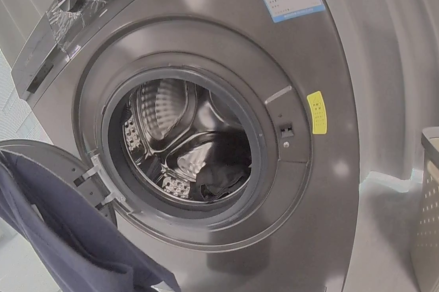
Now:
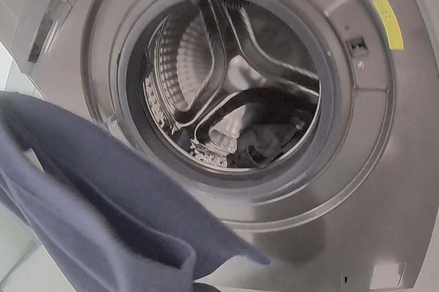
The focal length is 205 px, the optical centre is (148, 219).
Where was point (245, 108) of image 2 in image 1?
[209, 145]
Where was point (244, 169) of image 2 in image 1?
[197, 202]
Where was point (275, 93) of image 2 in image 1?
[235, 137]
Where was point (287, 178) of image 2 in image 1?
[225, 216]
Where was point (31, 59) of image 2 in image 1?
[30, 89]
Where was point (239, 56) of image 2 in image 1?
[208, 102]
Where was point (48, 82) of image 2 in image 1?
[43, 112]
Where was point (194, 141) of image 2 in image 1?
[164, 166]
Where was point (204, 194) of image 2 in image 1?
[162, 220]
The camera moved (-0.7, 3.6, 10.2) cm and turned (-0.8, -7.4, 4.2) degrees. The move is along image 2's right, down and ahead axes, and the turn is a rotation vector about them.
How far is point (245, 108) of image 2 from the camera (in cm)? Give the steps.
In image 1: (209, 145)
Lens distortion: too large to triangulate
Depth by eye ≈ 46.9 cm
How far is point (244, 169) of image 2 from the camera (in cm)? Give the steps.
In image 1: (197, 202)
Lens distortion: too large to triangulate
Depth by eye ≈ 35.8 cm
